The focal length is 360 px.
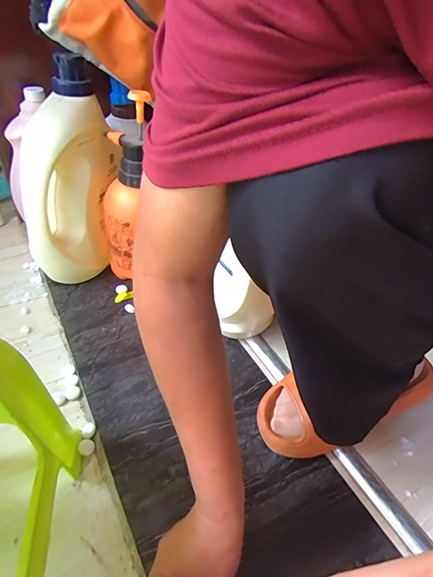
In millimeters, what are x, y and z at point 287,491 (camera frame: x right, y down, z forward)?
(87, 249, 438)

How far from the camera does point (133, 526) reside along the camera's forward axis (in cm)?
39.4

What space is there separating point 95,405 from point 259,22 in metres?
0.491

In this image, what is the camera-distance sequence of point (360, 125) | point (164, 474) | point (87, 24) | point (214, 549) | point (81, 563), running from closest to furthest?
point (360, 125) < point (214, 549) < point (81, 563) < point (164, 474) < point (87, 24)

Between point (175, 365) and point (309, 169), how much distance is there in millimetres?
186

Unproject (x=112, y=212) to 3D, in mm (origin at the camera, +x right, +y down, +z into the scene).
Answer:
(-173, -126, 597)

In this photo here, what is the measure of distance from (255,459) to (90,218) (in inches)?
18.45

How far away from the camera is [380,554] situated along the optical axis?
39.4 centimetres

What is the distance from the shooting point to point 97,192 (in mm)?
627

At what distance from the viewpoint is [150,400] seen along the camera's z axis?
1.680 ft

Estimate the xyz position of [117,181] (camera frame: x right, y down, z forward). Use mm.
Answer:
(-166, -179, 600)

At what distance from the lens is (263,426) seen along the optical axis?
0.467m

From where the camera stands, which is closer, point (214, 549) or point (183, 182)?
point (183, 182)

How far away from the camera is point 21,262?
73.3 centimetres

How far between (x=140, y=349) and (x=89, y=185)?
29.0 cm

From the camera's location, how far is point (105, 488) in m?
0.430

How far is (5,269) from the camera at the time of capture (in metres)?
0.713

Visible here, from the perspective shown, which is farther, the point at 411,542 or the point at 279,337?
the point at 279,337

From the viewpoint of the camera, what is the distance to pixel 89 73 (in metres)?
0.573

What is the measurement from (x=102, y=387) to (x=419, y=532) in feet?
1.421

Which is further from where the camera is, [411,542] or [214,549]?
[411,542]

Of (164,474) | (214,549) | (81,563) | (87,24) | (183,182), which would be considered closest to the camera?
(183,182)

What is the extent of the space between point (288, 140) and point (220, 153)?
32mm
